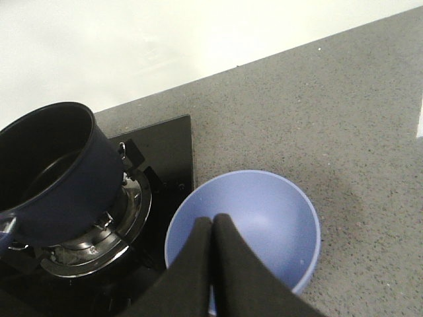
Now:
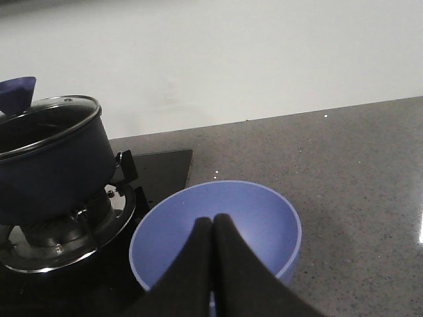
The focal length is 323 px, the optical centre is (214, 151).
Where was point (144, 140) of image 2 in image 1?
[137, 108]
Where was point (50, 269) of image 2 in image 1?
[93, 270]
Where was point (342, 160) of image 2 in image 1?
[342, 106]
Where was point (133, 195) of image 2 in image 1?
[145, 182]
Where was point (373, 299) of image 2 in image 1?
[385, 260]
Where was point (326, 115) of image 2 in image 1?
[319, 48]
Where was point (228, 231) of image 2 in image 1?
on the gripper
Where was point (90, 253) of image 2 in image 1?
[123, 251]
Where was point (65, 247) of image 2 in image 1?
[99, 247]
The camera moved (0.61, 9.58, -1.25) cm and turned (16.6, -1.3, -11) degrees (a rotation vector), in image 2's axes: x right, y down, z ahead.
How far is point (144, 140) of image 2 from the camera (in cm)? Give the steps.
Same point in image 1: (137, 108)
Lens distortion: small
Corrected for the turn = (137, 108) rotated by (-16.6, 1.3, 11) degrees = (145, 188)
Disparity in y = 188 - 140 = 48 px
Pixels from centre = 188 - 151 = 37 px
Depth = (focal length · move down - pixels from centre · move ahead) / disparity = (323 · 9.58 - 37 · (-1.25)) / 48 = (3094.34 - (-46.25)) / 48 = 3140.59 / 48 = 65.4 cm
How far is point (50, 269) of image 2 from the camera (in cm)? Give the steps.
Same point in image 1: (93, 270)
Lens distortion: small
Corrected for the turn = (93, 270) rotated by (-16.6, 1.3, 11) degrees = (50, 359)
Disparity in y = 359 - 269 = 90 px
Pixels from centre = 359 - 151 = 208 px
Depth = (focal length · move down - pixels from centre · move ahead) / disparity = (323 · 9.58 - 208 · (-1.25)) / 90 = (3094.34 - (-260)) / 90 = 3354.34 / 90 = 37.3 cm
